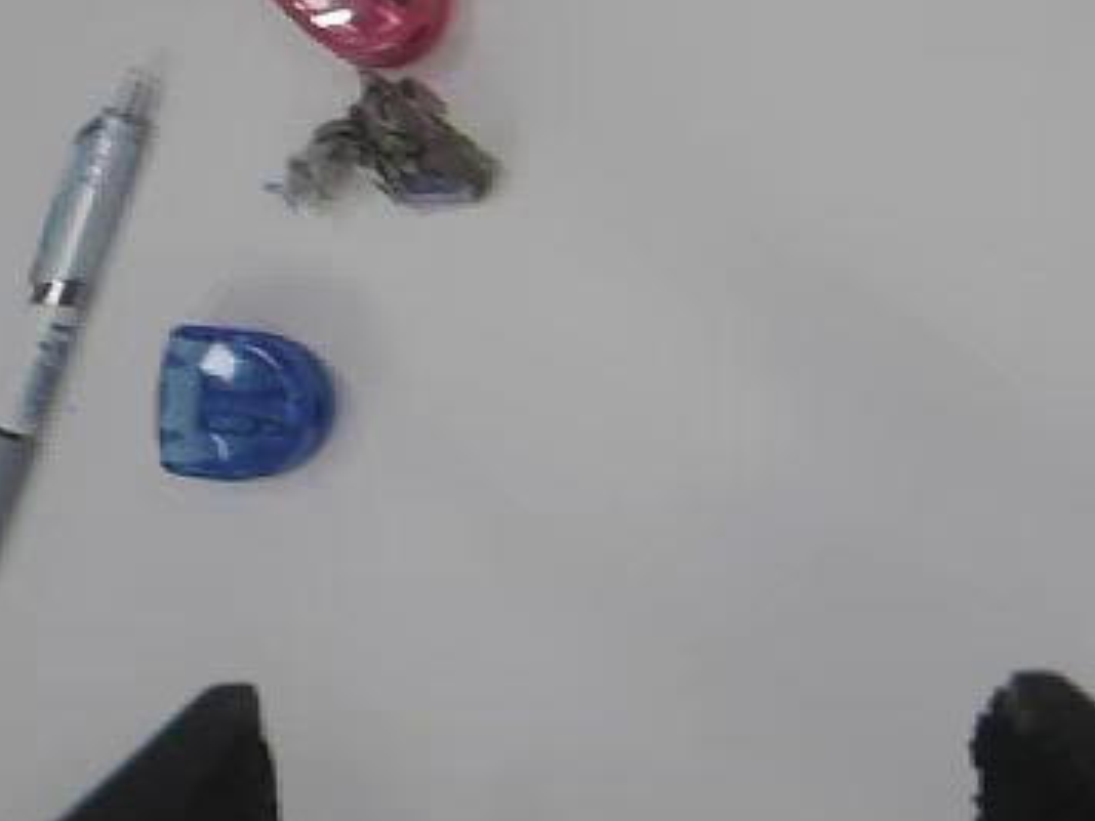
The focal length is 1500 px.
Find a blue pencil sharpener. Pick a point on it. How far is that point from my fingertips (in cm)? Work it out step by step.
Where the fingertips would meet: pixel (618, 721), depth ≈ 12.1 cm
Blue pencil sharpener: pixel (241, 395), depth ≈ 36.0 cm
Forward = object depth − fingertip depth = 36.0 − 12.1 = 23.9 cm
Right of the fingertips ≈ -9.2 cm
Down from the fingertips ≈ -2.8 cm
Distance = √(forward² + right² + down²) = √(23.9² + (-9.2)² + (-2.8)²) = 25.8 cm
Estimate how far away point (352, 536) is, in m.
0.37
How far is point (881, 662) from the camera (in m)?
0.35
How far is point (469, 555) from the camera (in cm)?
36.9
